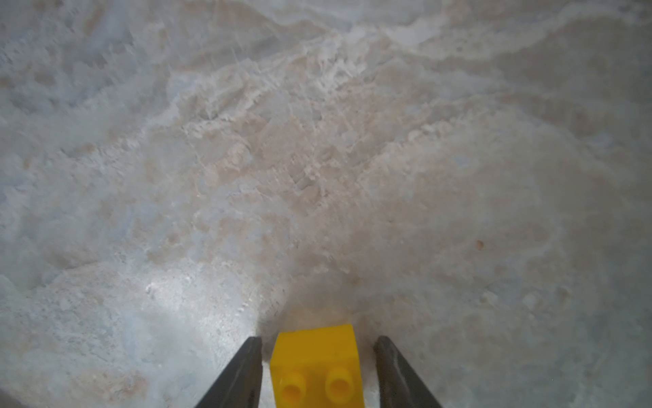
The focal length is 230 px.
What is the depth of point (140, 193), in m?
0.10
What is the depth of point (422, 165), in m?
0.09
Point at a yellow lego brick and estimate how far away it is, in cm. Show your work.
Position in the image: (315, 360)
Endpoints: (271, 376), (359, 365)
Span in the image = sqrt((359 - 271)**2 + (376 - 365)**2) = 89 px
True span ~ 3.1 cm
Depth = focal length * true span / span in the image = 230 * 3.1 / 89 = 8.0 cm
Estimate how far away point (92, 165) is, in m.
0.10
